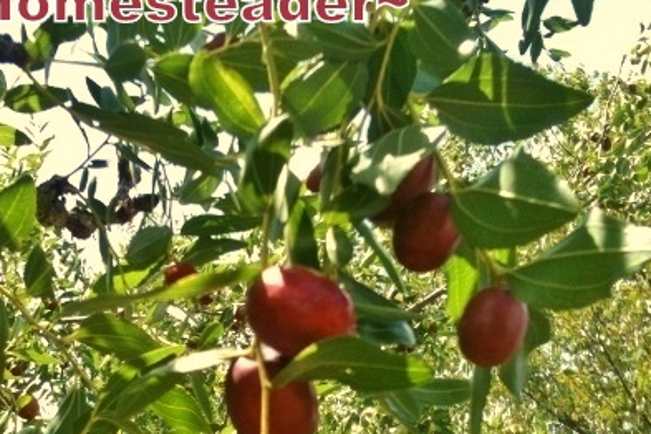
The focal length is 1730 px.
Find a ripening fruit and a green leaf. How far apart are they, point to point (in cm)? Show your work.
Ripening fruit: pixel (297, 308), depth ≈ 43.1 cm
Green leaf: pixel (502, 100), depth ≈ 46.7 cm
Gap in the image plane ≈ 8.1 cm
Depth gap = 46.7 - 43.1 = 3.6 cm
Straight-line distance = sqrt(gap in the image plane^2 + depth gap^2) = sqrt(8.1^2 + 3.6^2) = 8.9 cm
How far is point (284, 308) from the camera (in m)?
0.431
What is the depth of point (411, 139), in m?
0.437
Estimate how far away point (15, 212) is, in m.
0.603
